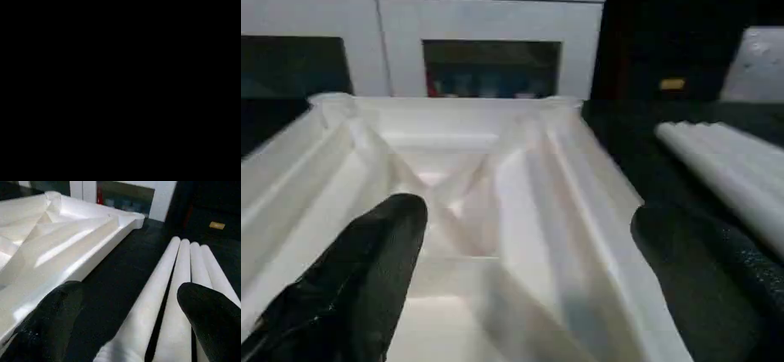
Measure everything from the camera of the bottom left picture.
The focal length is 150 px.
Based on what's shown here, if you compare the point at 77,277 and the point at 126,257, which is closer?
the point at 77,277

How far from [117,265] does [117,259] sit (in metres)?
0.018

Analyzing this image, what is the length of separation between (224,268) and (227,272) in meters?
0.015

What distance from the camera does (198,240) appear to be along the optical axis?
48.3 centimetres

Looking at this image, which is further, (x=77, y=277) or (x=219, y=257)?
(x=219, y=257)

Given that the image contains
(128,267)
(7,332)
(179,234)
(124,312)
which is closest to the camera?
(7,332)

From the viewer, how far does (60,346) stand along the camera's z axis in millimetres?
68

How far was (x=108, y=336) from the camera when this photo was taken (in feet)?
0.628

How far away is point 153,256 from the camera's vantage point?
35.9 centimetres

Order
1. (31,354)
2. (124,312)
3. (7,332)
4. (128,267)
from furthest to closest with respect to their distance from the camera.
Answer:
(128,267)
(124,312)
(7,332)
(31,354)

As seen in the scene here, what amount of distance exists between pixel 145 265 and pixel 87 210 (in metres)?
0.300

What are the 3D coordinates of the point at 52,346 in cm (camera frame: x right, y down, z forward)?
(-2.9, 3.1, 6.2)

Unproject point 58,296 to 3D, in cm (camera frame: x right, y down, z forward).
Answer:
(-3.1, 1.1, 7.3)

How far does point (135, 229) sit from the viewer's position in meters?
0.479

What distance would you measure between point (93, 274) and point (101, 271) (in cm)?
1.7

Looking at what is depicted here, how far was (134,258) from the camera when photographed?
34.1 cm

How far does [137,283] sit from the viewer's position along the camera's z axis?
277 mm

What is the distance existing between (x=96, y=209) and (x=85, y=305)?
1.220ft

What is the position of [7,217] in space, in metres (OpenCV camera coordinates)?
(-0.287, -0.143, 0.377)

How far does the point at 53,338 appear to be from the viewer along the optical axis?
0.063 metres

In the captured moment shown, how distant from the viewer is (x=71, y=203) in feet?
1.653

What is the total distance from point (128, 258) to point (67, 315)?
10.71 inches

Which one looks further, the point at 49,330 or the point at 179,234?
the point at 179,234
